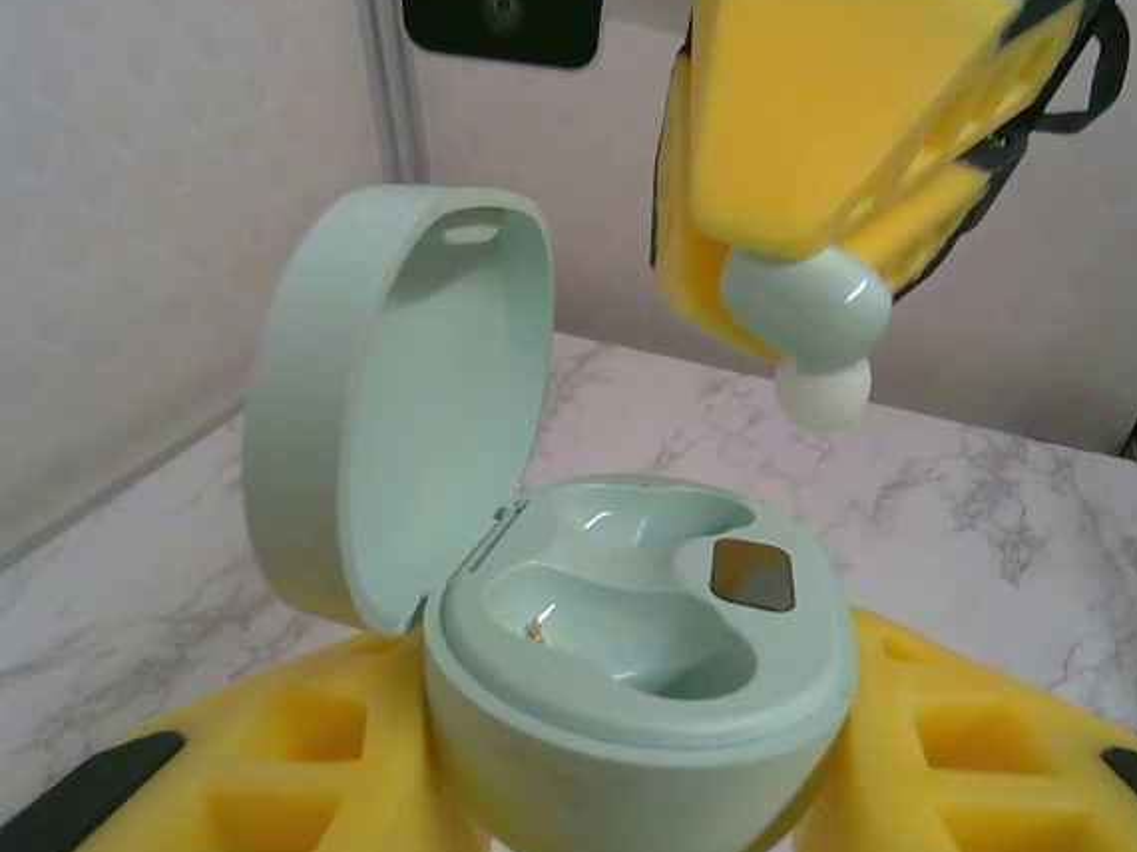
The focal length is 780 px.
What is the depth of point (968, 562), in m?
0.517
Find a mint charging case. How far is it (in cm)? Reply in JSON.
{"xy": [640, 639], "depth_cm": 7.5}
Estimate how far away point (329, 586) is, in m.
0.060
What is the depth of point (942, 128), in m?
0.093
